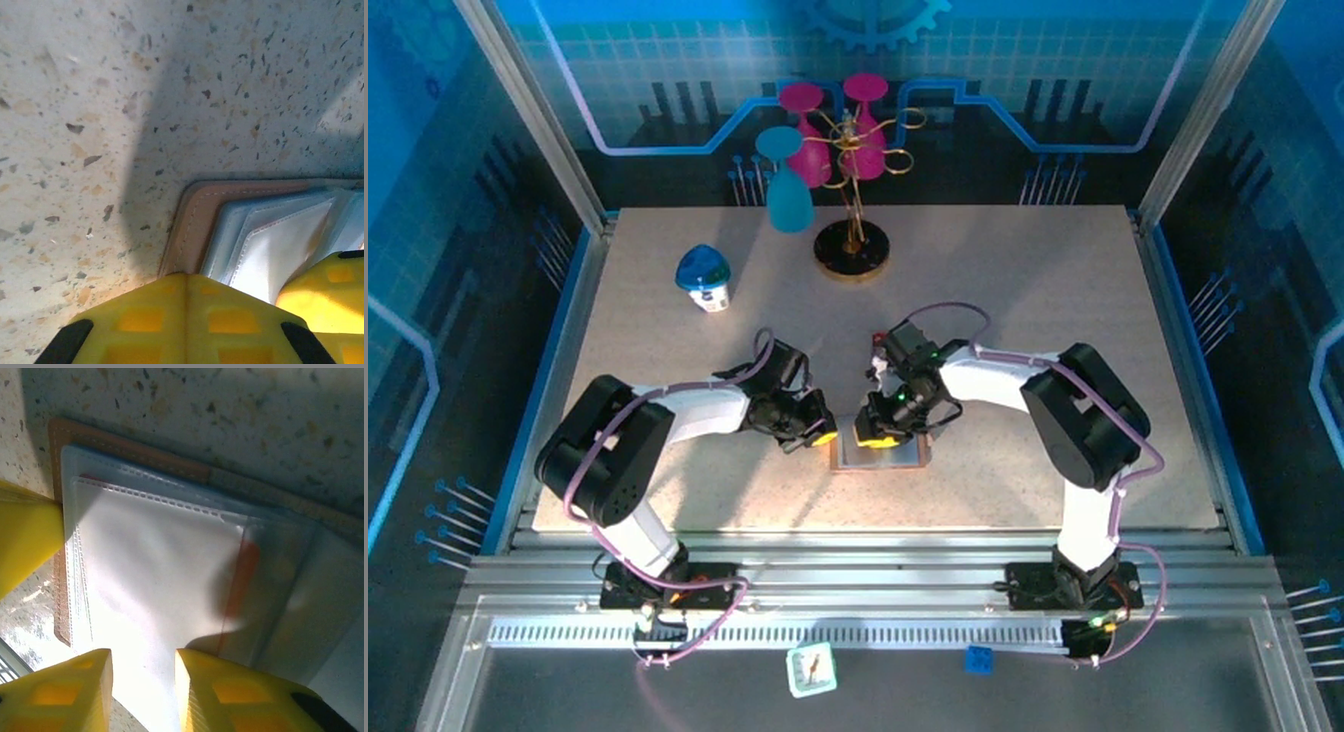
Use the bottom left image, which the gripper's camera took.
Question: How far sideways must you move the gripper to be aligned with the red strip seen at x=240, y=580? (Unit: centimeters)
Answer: right 2.3 centimeters

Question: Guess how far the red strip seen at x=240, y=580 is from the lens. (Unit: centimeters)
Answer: 7.0 centimeters

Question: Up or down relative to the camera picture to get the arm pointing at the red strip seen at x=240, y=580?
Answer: up

